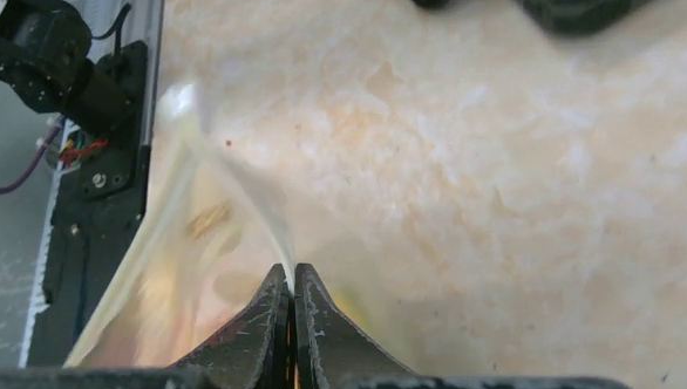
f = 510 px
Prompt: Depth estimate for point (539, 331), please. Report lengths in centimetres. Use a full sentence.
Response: The estimated depth of point (539, 331) from the camera is 30.4 centimeters.

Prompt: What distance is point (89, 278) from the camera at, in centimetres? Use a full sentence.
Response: From the lens, point (89, 278) is about 45.1 centimeters away.

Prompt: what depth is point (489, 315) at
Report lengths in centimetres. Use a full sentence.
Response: Looking through the camera, point (489, 315) is about 31.8 centimeters away.

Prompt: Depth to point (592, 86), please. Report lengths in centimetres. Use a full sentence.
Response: From where the picture was taken, point (592, 86) is about 35.9 centimeters away.

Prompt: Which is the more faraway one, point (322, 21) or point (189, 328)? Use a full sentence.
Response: Of point (322, 21) and point (189, 328), the more distant from the viewpoint is point (322, 21).

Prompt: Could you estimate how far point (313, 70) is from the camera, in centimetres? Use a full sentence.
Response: As far as I can tell, point (313, 70) is 46.4 centimeters from the camera.

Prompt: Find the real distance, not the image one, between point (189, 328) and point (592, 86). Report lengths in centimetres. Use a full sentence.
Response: The direct distance between point (189, 328) and point (592, 86) works out to 35.0 centimeters.

